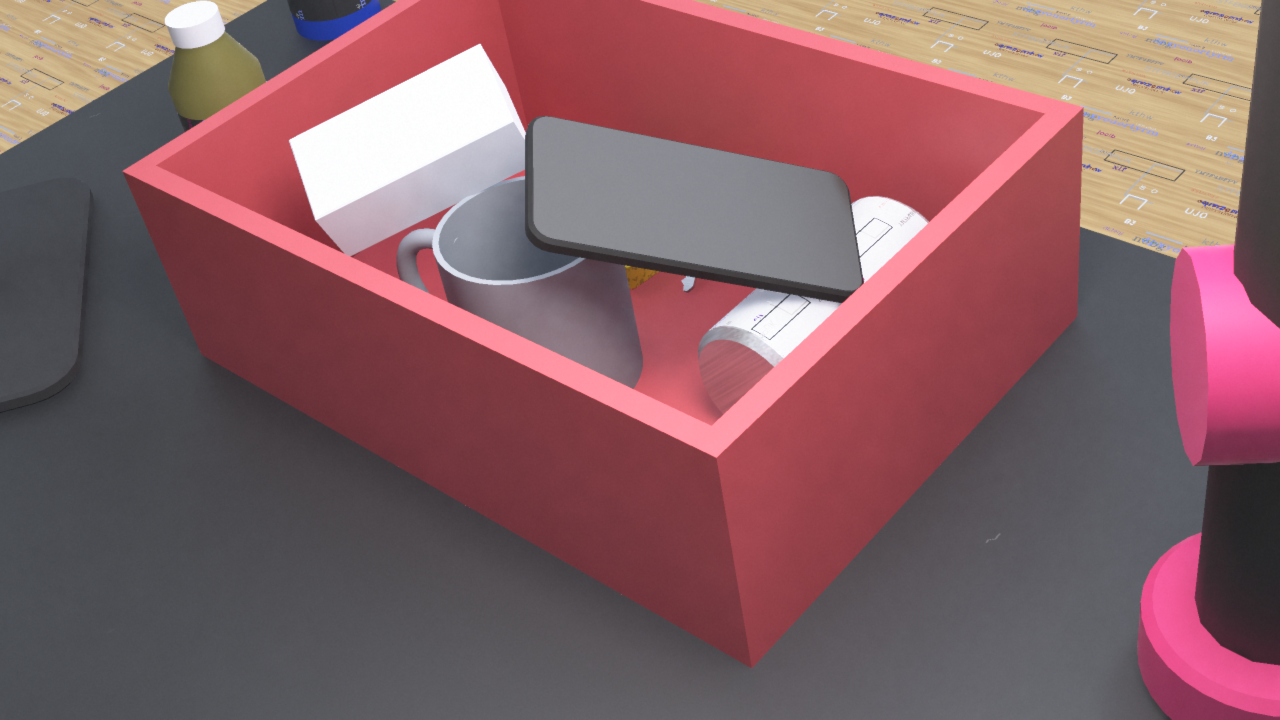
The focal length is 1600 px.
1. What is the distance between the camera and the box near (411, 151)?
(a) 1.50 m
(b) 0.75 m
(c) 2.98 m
b
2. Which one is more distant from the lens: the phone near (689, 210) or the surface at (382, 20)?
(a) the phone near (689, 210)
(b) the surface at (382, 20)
b
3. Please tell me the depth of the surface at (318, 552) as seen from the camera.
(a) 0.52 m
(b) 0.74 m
b
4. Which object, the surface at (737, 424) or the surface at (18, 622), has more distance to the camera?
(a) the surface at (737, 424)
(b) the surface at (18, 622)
b
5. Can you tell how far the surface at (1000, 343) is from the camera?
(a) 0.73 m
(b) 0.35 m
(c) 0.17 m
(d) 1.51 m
a
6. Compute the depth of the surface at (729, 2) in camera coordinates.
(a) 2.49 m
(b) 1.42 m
a
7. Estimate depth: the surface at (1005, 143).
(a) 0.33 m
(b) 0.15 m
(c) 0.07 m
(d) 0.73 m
d
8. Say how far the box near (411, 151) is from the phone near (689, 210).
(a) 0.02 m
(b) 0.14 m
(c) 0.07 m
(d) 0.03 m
b
